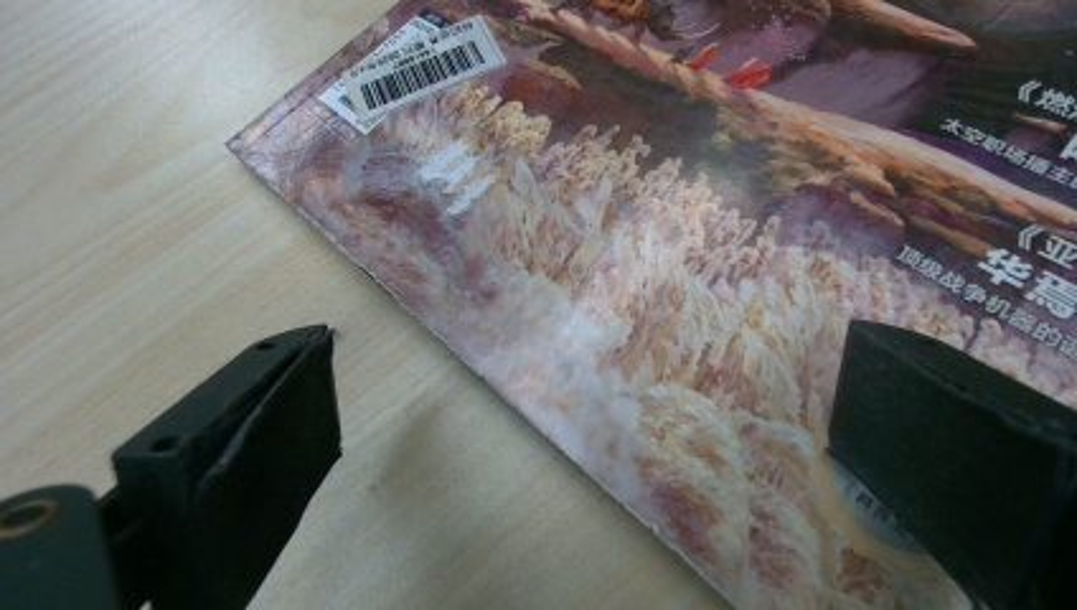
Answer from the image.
Q: After a vertical flip of this frame, where would the printed cover near column 727, row 174 appear: left or right?
A: right
Q: In a list sorted by increasing x-coordinate, would an object exactly at the image centre come after or before the printed cover near column 727, row 174?
A: before
